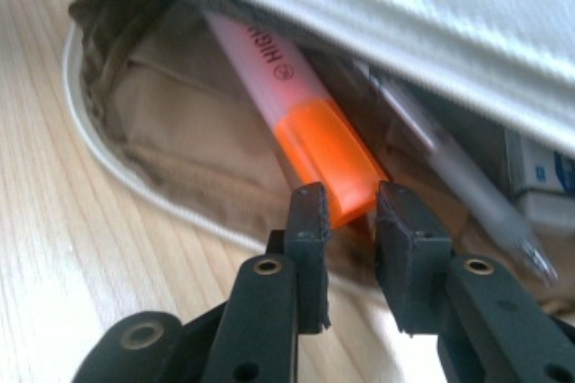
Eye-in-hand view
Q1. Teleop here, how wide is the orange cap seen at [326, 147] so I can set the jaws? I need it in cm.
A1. 2.0 centimeters

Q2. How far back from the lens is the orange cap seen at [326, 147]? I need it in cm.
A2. 9.6 centimeters

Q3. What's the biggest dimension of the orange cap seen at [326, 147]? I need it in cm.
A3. 3.6 centimeters

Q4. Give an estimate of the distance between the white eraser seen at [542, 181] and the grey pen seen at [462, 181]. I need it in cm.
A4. 2.7 centimeters

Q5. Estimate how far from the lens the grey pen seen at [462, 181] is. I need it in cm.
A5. 11.5 centimeters

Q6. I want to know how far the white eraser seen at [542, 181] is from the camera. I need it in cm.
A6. 11.5 centimeters

